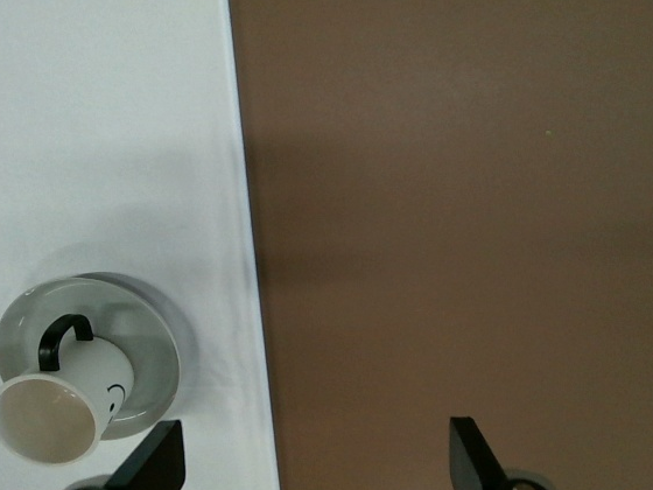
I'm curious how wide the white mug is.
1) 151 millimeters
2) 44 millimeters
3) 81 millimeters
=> 3) 81 millimeters
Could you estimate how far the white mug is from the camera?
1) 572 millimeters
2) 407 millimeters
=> 2) 407 millimeters
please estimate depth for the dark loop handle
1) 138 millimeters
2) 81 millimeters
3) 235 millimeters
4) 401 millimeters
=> 4) 401 millimeters
